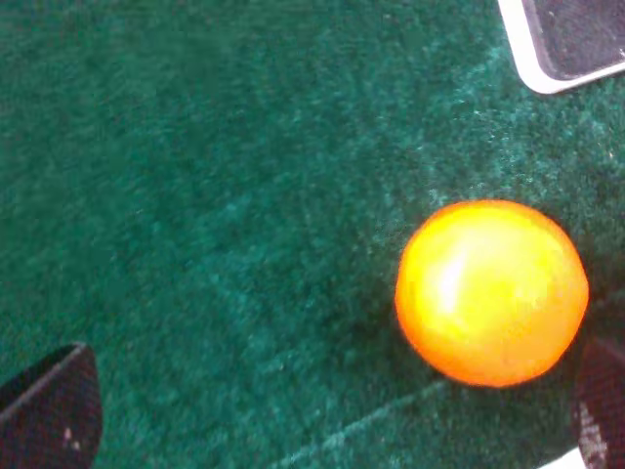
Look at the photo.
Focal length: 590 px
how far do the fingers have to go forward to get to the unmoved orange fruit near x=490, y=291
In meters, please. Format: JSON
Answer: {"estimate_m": 0.095}
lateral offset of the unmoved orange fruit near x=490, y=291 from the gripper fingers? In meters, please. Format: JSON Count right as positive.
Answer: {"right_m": 0.062}
